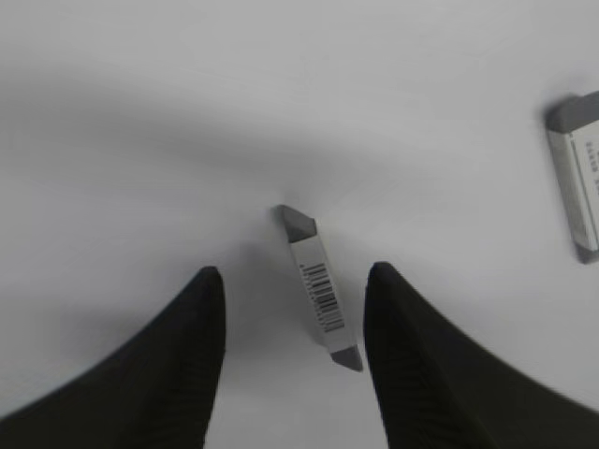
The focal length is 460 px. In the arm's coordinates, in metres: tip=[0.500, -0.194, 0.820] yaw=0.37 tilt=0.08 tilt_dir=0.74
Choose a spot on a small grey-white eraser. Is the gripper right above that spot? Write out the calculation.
Small grey-white eraser: at (316, 286)
Spot straight below the gripper: (288, 253)
Gap right in the picture ≈ 0.008 m
Gap up in the picture ≈ -0.012 m
Picture right, in the arm's axes = (cos(yaw), sin(yaw)) = (cos(0.37), sin(0.37)) = (0.932, 0.362)
Picture up, in the arm's axes = (-sin(yaw), cos(yaw)) = (-0.362, 0.932)
Move = gap right × picture right + gap up × picture up = 0.008 × (0.932, 0.362) + (-0.012) × (-0.362, 0.932) = (0.012, -0.008) m
Target = tip + move = (0.500, -0.194) + (0.012, -0.008) = (0.512, -0.202) m
Distance to move = √(0.012² + (-0.008)²) = 0.014 m
Lined up (within 0.02 m)? 0.014 < 0.02, so yes
